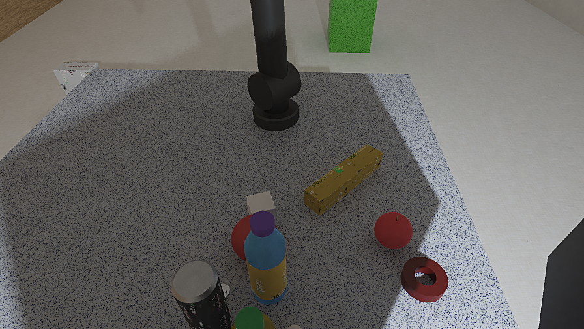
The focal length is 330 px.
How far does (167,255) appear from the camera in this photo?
1.826 feet

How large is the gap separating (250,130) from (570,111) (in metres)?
2.399

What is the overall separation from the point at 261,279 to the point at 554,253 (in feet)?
1.133

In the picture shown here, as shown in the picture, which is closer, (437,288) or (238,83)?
(437,288)

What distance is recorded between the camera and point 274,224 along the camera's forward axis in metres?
0.401

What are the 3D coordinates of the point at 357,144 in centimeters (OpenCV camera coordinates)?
(15.0, -4.5, 76.5)

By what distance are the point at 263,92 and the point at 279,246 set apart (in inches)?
16.44

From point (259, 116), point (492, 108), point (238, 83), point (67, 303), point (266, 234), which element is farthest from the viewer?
point (492, 108)

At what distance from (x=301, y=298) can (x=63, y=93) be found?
103.20 inches

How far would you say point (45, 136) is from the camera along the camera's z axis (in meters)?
0.794

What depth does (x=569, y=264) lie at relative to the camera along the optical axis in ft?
1.075

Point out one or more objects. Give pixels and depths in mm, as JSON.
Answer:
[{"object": "bottle", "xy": [266, 258], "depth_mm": 415}, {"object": "box", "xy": [342, 179], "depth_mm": 628}, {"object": "can", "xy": [201, 296], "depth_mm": 368}]

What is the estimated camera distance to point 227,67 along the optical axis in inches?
105.70

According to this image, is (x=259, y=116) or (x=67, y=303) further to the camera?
(x=259, y=116)

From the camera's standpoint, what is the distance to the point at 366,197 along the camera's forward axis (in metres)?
0.648

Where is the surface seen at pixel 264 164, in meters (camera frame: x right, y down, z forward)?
(-0.058, 0.001, 0.718)

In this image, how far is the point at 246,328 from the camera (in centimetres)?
34.5

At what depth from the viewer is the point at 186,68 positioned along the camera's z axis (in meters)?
2.673
